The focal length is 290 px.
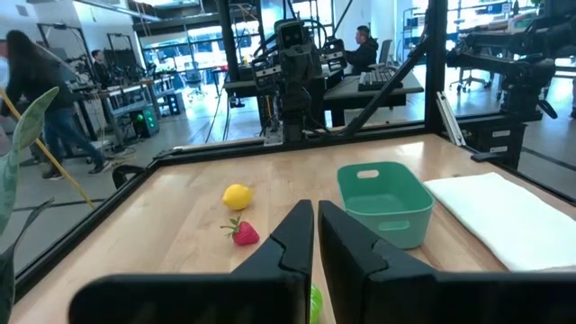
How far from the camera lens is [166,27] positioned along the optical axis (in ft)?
13.739

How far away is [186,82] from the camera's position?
4.434 metres

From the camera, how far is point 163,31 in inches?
165.77

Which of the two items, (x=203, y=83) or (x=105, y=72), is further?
(x=203, y=83)

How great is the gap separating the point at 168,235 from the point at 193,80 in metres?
4.403

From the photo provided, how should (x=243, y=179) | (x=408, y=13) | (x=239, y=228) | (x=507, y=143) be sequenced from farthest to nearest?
(x=408, y=13) → (x=507, y=143) → (x=243, y=179) → (x=239, y=228)

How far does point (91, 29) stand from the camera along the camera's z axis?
152.78 inches

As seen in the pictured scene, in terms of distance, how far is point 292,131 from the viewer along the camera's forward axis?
29.46 inches

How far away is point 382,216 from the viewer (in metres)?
0.312

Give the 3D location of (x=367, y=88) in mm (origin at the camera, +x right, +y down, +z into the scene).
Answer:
(279, -276, 1053)

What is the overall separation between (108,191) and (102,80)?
5.537 ft

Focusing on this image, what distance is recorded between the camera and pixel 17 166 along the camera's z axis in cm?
14.4

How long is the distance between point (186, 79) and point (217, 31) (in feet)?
2.784

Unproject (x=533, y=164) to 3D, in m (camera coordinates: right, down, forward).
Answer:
(1.814, -0.005, 2.153)

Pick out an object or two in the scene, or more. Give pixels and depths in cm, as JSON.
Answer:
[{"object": "teal tupperware", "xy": [383, 202], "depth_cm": 44.3}, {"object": "flat white cloth", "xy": [499, 213], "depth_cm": 37.4}, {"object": "red strawberry", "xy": [243, 233], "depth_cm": 39.0}]

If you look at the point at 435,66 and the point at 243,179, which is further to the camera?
the point at 435,66

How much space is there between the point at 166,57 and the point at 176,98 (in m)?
0.617

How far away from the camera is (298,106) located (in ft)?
2.330
